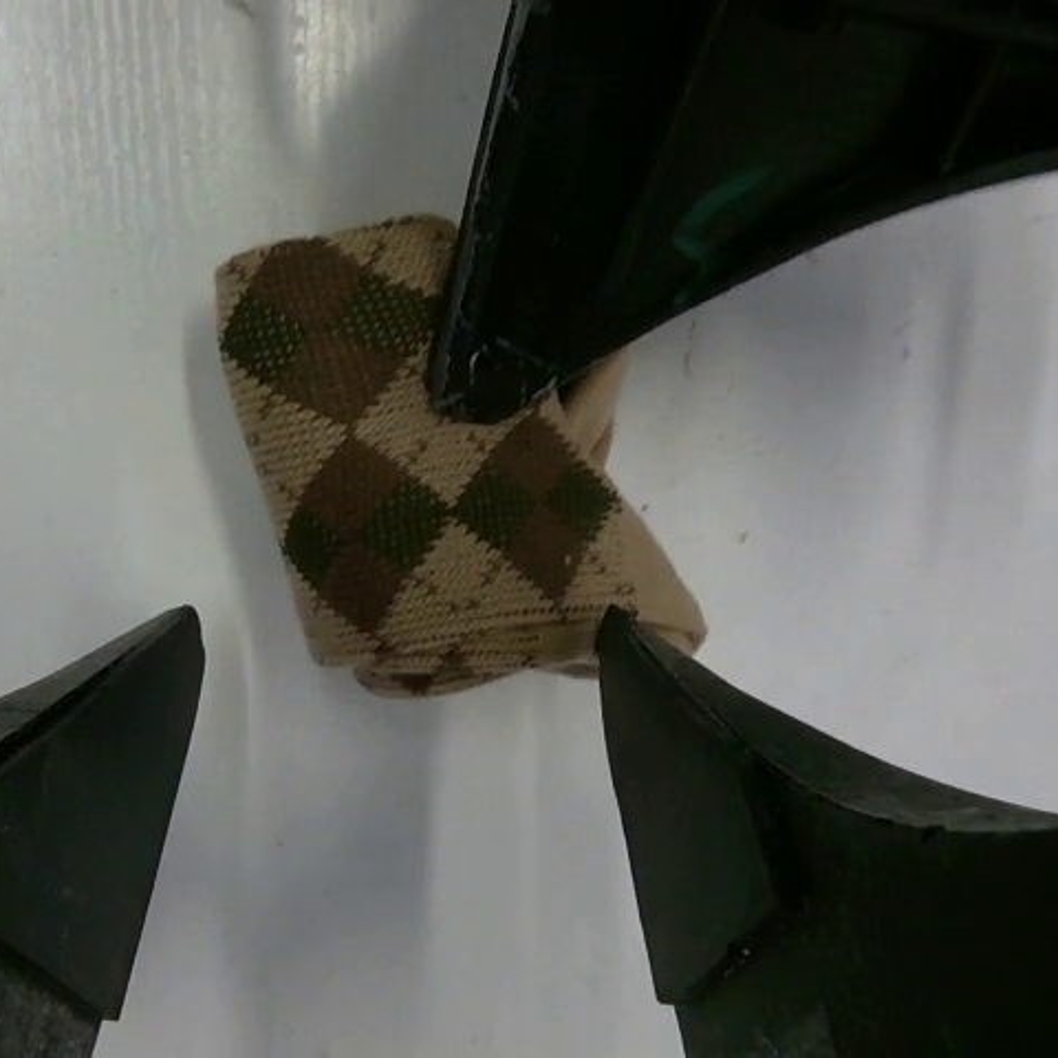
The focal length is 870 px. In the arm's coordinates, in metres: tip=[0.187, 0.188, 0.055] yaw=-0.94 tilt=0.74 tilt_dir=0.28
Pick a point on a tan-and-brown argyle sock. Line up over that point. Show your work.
Tan-and-brown argyle sock: pixel (461, 552)
Where the gripper would land: (396, 632)
Offset right in the picture ≈ 0.011 m
Offset up in the picture ≈ 0.014 m
Picture right, in the arm's axes = (cos(yaw), sin(yaw)) = (cos(-0.94), sin(-0.94)) = (0.590, -0.808)
Picture up, in the arm's axes = (-sin(yaw), cos(yaw)) = (0.808, 0.590)
Move = offset right × picture right + offset up × picture up = 0.011 × (0.590, -0.808) + 0.014 × (0.808, 0.590) = (0.018, -0.001) m
New position = tip + move = (0.187, 0.188) + (0.018, -0.001) = (0.205, 0.187) m
Length of the move = √(0.018² + (-0.001)²) = 0.018 m
Lined up already (within 0.02 m)? 0.018 < 0.02, so yes
